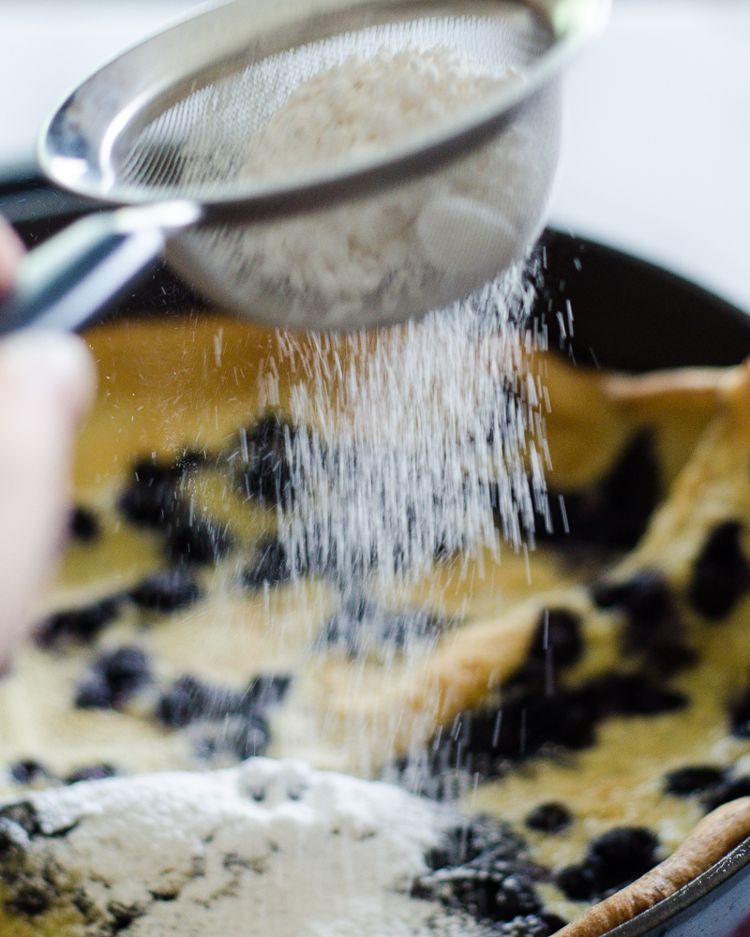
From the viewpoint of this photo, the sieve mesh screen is 225 mm away.
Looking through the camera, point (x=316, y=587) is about 283 mm away.
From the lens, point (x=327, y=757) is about 249 mm away.
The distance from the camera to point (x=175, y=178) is 217 mm.
